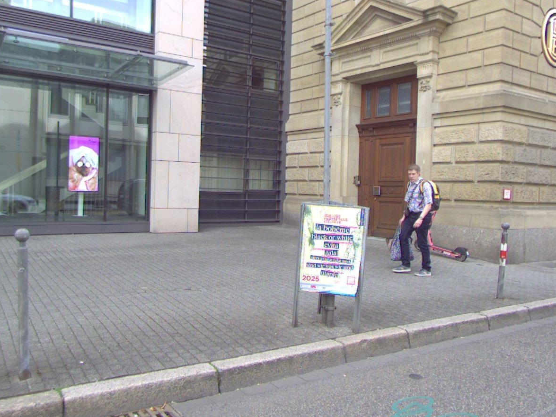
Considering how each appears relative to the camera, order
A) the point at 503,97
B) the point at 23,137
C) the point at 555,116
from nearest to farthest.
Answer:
the point at 503,97, the point at 555,116, the point at 23,137

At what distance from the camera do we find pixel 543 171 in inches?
432

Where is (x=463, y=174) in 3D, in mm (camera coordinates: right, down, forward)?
(3842, -685, 10339)

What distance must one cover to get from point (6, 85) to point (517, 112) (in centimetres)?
2676

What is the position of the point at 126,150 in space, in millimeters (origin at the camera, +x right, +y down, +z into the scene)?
(-10363, -3809, 30720)

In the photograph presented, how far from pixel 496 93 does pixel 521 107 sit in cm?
100

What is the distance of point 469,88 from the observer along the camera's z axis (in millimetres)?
10317

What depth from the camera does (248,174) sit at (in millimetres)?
14630

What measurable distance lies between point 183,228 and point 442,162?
6.10 meters

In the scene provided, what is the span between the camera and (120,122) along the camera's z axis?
30.5 meters

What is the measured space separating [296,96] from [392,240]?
6.84 metres

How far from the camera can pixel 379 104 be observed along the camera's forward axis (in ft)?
41.2

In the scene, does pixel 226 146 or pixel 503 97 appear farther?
pixel 226 146

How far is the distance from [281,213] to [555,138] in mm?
7009

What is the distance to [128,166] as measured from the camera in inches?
1211

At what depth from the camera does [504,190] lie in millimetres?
10019

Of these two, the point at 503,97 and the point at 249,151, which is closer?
the point at 503,97

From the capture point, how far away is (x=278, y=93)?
1426cm

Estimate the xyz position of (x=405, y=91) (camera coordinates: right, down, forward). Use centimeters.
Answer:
(314, -283, 1209)

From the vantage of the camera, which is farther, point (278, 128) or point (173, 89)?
point (278, 128)

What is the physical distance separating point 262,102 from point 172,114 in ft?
11.8

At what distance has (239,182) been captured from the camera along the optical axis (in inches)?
563

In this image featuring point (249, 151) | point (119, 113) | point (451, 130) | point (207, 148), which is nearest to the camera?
point (451, 130)
